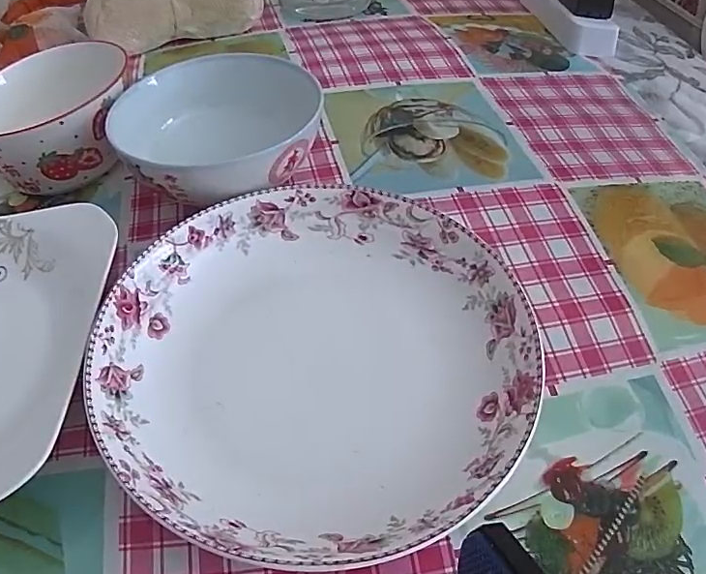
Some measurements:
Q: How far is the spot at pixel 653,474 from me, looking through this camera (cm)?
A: 21.8
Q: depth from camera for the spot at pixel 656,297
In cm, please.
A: 28.3
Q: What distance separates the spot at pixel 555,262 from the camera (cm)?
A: 29.6
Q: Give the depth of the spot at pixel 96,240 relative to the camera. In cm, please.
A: 26.5
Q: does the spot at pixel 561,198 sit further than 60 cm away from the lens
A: no
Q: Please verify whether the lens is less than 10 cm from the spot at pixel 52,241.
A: no
